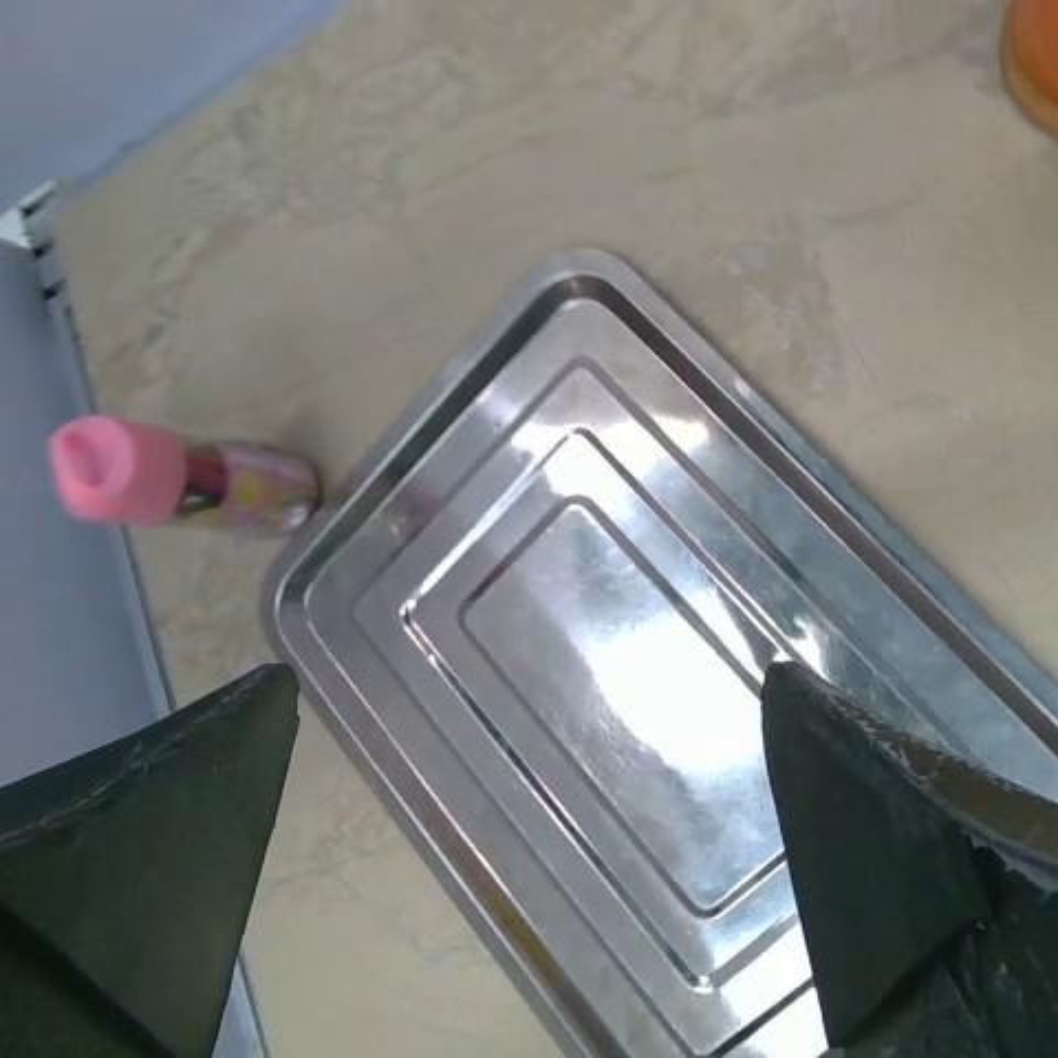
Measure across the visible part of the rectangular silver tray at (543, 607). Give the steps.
True size ≈ 25.5 cm
Edges: (476, 927), (883, 521)
Apparent size = √((883 - 476)² + (927 - 521)²) = 575 px
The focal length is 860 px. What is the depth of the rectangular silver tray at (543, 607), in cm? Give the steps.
Depth = focal length × true size / apparent size = 860 × 25.5 / 575 = 38.1 cm
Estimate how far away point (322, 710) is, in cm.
42.6
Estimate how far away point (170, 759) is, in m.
0.099
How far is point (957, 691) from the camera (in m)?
0.332
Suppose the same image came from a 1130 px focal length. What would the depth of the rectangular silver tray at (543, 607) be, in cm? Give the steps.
Depth = focal length × true size / apparent size = 1130 × 25.5 / 575 = 50.1 cm
